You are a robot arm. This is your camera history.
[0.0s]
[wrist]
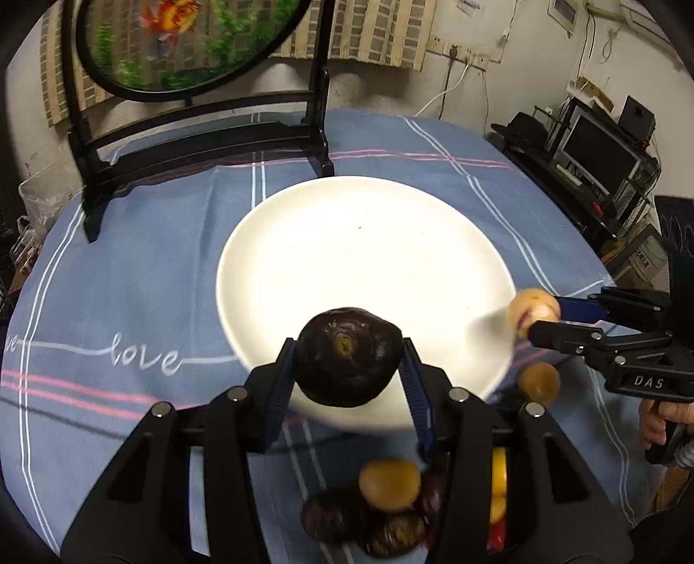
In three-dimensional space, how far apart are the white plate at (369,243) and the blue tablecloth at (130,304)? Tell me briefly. approx 24.1 centimetres
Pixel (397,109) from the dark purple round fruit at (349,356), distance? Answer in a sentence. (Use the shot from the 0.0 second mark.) The distance is about 112.6 centimetres.
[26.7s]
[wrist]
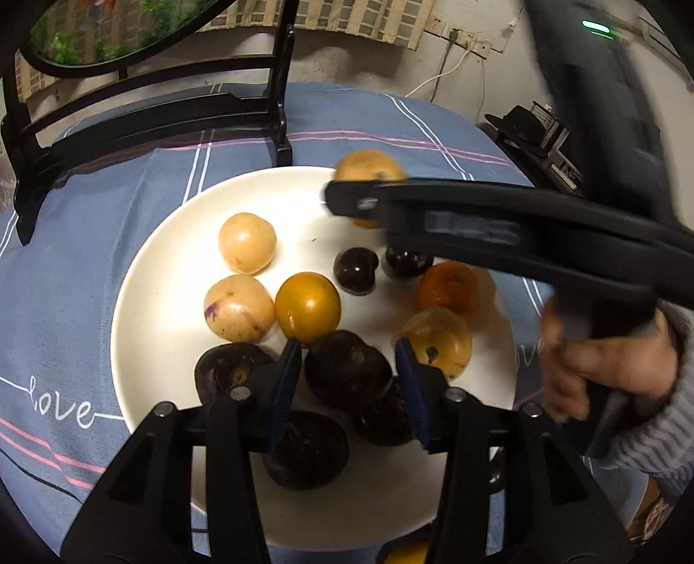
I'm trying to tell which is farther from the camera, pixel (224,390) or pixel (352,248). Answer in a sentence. Pixel (352,248) lies farther out.
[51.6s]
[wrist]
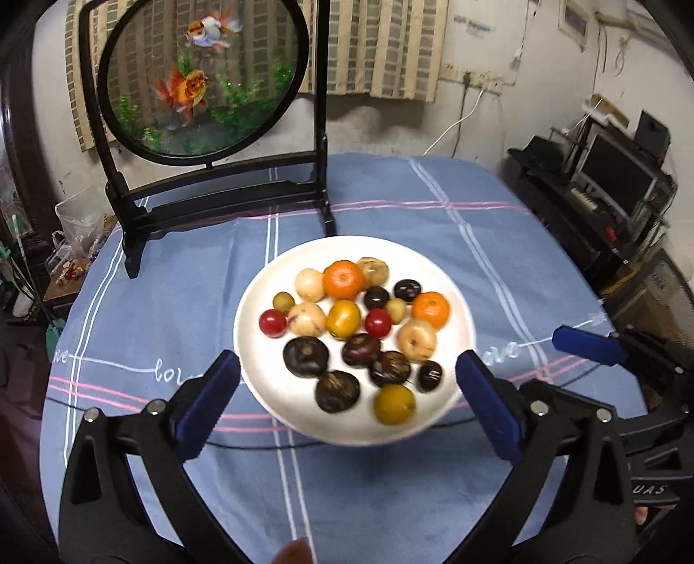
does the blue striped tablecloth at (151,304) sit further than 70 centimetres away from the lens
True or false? false
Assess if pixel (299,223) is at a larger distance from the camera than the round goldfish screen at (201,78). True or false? true
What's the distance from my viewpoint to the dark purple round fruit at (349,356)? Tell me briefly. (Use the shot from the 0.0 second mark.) 10.4 centimetres, roughly.
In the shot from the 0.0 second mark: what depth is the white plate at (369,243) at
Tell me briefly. 26.3 centimetres from the camera.
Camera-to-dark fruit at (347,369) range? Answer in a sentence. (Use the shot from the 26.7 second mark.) The dark fruit at (347,369) sits about 10.3 centimetres away.
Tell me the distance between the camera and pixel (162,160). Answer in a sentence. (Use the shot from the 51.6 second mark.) I'd estimate 29.5 centimetres.
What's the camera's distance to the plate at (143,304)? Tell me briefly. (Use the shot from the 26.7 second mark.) 12.4 centimetres, roughly.
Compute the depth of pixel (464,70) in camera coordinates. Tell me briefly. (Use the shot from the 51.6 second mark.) Approximately 78.1 centimetres.
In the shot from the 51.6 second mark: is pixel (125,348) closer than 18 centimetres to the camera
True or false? false
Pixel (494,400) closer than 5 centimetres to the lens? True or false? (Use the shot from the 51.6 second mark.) false
